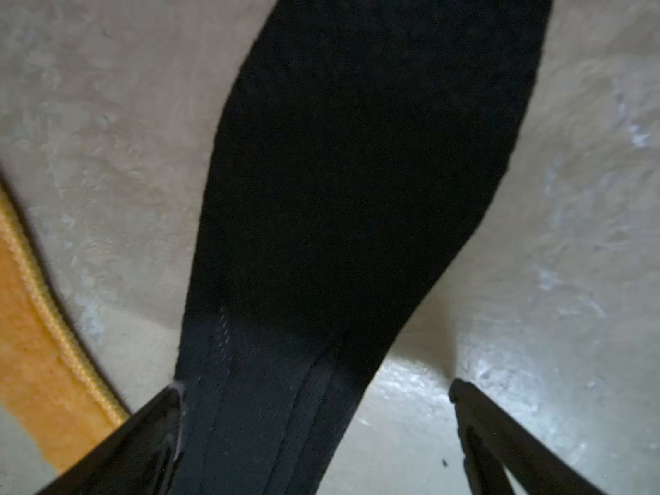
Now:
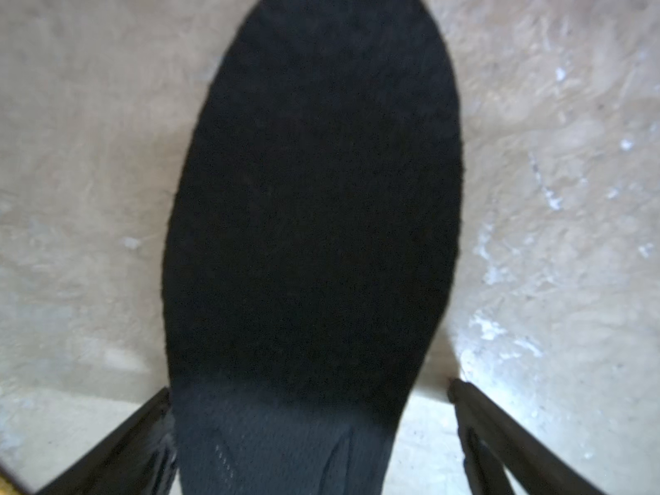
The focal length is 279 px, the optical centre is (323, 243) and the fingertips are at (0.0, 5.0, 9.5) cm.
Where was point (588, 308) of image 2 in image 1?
out of view
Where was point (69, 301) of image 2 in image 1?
[153, 207]
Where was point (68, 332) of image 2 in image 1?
[149, 235]
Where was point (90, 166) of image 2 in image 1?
[181, 83]
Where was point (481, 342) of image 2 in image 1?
[536, 292]
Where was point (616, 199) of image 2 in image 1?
out of view
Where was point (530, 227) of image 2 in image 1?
[606, 166]
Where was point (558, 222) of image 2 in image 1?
[642, 163]
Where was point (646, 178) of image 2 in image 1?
out of view
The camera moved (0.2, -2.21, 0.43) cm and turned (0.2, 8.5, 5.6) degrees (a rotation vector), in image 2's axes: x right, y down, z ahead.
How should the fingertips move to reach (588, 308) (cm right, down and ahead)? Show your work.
In image 1: out of view, so can't triangulate
Depth ≈ 9.0 cm
Right of the camera = (x - centre x) · depth / focal length = (588 - 323) · 9.0 / 279 = 8.5 cm
Down from the camera = (y - centre y) · depth / focal length = (308 - 243) · 9.0 / 279 = 2.1 cm
From the fingertips = (right, down, depth) - fingertips = (8.5, 2.1, 9.0) - (0.0, 5.0, 9.5) = (8.5, -2.9, -0.5) cm
Would the fingertips close on that exact spot? no
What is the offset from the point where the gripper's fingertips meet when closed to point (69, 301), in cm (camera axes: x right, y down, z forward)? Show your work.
In image 1: (153, 207)
Lens distortion: small
Corrected for the turn = (153, 207) rotated by (-0.2, -8.5, -5.6) degrees = (87, 225)
Disparity in y = 225 - 301 = -76 px
Pixels from centre = 225 - 243 = -18 px
Depth = (focal length · move down - pixels from centre · move ahead) / disparity = (279 · (-2.21) - (-18) · 0.43) / (-76) = (-616.59 - (-7.74)) / (-76) = -608.85 / (-76) = 8.0 cm
Right of the camera = (x - centre x) · depth / focal length = (69 - 323) · 8.0 / 279 = -7.3 cm
Down from the camera = (y - centre y) · depth / focal length = (301 - 243) · 8.0 / 279 = 1.7 cm
From the fingertips = (right, down, depth) - fingertips = (-7.3, 1.7, 8.0) - (0.0, 5.0, 9.5) = (-7.3, -3.3, -1.5) cm
Would the fingertips close on that exact spot? no
